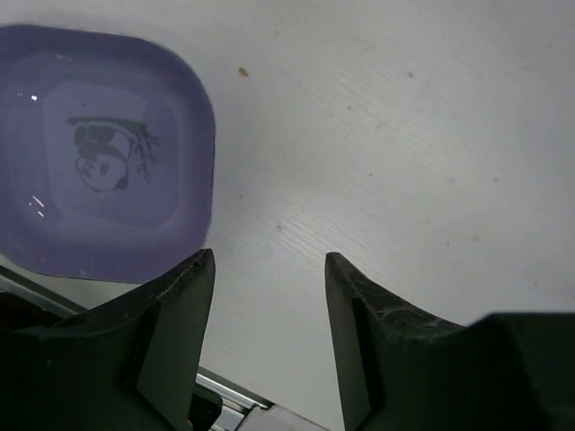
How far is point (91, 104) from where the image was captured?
219 mm

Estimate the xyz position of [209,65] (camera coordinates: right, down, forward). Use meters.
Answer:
(-0.045, -0.097, 0.222)

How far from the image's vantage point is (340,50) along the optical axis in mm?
221

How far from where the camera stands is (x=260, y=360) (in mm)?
286

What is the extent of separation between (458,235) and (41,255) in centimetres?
28.9

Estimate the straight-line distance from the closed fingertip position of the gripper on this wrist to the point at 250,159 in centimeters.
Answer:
10.7

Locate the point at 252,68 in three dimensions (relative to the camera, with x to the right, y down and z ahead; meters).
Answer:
(-0.018, -0.095, 0.223)

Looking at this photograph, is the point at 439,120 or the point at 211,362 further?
the point at 211,362

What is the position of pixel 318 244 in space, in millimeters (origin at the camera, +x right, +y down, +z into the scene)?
(28, 19, 258)

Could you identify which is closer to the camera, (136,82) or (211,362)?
(136,82)

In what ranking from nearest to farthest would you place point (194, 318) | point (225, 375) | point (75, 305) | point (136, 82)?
1. point (194, 318)
2. point (136, 82)
3. point (75, 305)
4. point (225, 375)

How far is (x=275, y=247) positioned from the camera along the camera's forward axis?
0.258 m

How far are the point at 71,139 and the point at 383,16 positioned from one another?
21.1 centimetres

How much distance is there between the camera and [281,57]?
8.71 inches

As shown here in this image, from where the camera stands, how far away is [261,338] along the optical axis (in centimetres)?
28.0

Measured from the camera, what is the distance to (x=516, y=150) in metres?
0.242

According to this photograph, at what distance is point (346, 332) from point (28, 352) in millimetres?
68

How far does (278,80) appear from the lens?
0.739 ft

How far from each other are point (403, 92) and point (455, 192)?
0.081 metres

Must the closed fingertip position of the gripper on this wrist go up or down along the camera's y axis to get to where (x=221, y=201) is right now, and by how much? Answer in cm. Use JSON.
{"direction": "up", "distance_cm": 2.9}

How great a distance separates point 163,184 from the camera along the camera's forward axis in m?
0.240

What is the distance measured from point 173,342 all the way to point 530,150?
26.4 cm

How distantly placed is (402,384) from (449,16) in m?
0.237

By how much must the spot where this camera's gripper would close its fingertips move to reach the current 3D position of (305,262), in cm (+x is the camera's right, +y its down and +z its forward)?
(2.3, 1.6, 11.3)

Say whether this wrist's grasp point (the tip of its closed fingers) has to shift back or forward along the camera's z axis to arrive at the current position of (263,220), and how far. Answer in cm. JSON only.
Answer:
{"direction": "forward", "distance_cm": 10.2}

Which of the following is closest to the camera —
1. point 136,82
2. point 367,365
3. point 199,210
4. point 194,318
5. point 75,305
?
point 367,365
